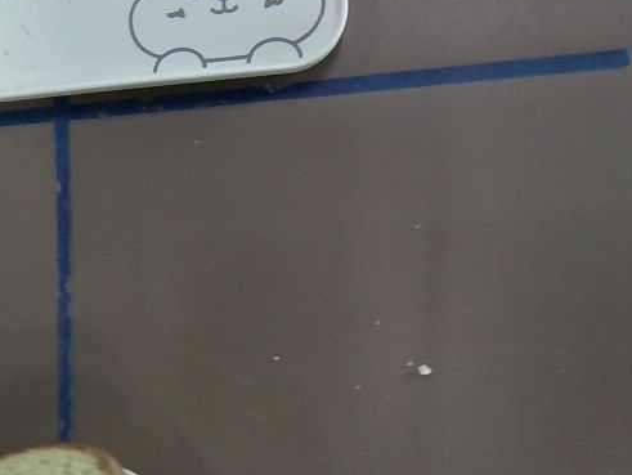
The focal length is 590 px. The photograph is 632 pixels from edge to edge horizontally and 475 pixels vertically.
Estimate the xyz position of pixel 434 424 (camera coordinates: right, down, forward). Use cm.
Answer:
(6.5, 10.3, 32.9)

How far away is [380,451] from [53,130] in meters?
0.268

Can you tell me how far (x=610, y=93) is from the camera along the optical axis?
0.333 meters

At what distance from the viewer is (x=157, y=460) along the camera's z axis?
1.107 feet

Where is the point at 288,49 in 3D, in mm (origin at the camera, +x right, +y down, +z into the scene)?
(-16, -109, 346)

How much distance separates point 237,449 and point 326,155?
17.6 cm

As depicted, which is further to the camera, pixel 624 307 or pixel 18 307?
pixel 18 307

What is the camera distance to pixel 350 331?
0.335 meters

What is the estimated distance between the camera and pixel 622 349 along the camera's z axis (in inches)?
12.79

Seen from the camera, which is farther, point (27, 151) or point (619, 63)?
point (27, 151)

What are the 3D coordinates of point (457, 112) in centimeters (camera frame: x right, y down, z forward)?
(7.9, -7.0, 33.8)

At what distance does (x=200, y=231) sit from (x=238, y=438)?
121 mm

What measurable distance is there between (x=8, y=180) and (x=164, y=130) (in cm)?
10.2

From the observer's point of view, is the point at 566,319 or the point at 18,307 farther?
the point at 18,307

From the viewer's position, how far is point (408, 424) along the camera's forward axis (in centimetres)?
33.0

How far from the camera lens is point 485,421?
0.327 m

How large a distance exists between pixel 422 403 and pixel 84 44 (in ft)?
0.948

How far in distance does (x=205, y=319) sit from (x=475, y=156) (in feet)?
0.586

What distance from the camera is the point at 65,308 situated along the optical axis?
347 millimetres

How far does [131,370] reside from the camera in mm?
342

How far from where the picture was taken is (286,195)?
34.2 cm
